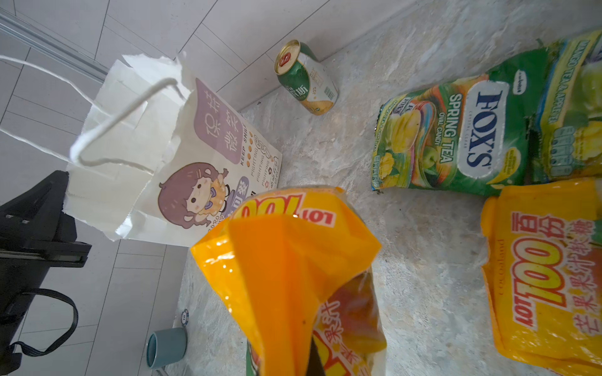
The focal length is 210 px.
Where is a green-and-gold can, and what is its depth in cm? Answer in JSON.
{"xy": [304, 77], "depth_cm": 33.1}
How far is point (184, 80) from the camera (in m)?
0.252
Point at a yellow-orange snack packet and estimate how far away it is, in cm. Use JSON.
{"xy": [534, 315], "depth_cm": 15.2}
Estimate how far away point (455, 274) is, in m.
0.229
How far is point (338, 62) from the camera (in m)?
0.414
